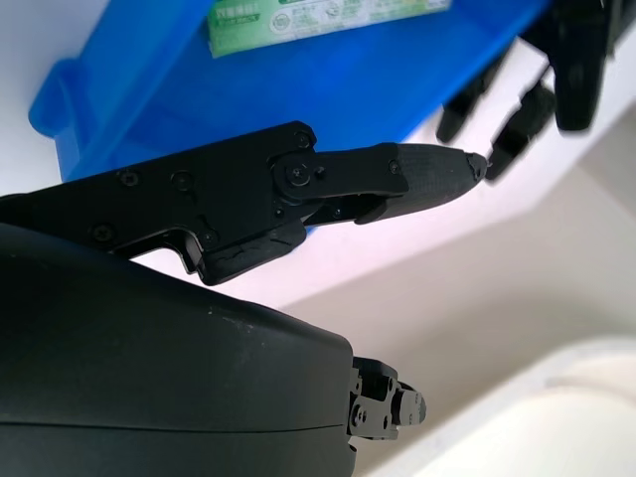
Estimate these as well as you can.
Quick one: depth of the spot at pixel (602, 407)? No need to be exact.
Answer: about 0.70 m
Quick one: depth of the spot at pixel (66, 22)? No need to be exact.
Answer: about 0.18 m
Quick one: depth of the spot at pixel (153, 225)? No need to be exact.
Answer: about 0.07 m
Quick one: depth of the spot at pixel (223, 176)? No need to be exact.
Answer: about 0.08 m
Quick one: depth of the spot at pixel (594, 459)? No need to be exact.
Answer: about 0.68 m
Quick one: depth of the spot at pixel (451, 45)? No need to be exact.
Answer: about 0.24 m
